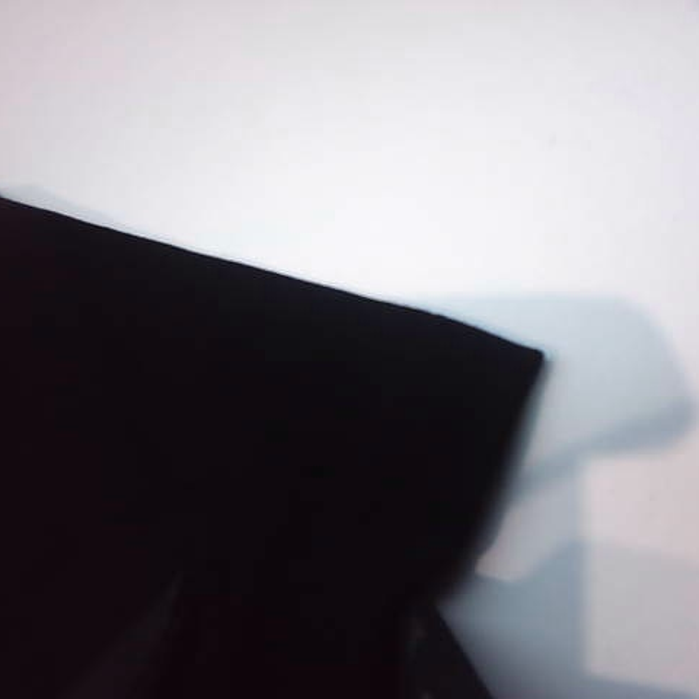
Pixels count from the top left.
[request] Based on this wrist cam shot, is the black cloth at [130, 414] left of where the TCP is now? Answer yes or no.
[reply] Yes
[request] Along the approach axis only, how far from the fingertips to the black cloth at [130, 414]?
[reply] 4.6 cm
